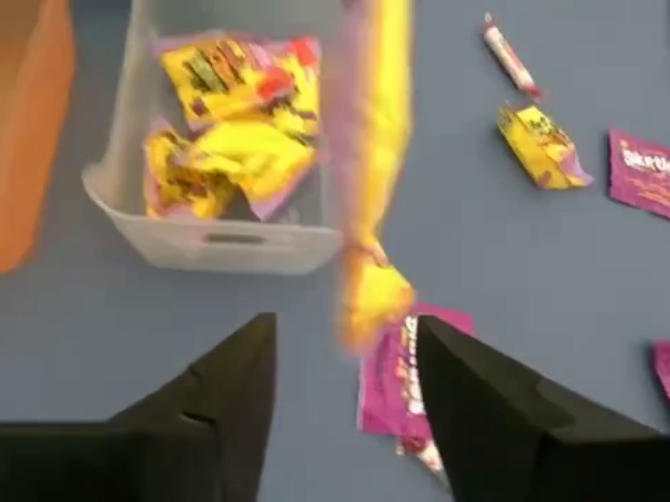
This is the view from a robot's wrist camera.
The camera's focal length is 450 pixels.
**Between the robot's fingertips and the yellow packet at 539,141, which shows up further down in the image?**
In the image, the robot's fingertips appear further down.

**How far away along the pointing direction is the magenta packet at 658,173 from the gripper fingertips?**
Roughly 281mm ahead of the tips.

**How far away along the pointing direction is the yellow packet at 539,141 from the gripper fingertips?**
Roughly 249mm ahead of the tips.

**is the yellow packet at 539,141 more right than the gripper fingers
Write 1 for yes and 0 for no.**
1

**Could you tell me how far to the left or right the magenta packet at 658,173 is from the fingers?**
About 282mm to the right, I think.

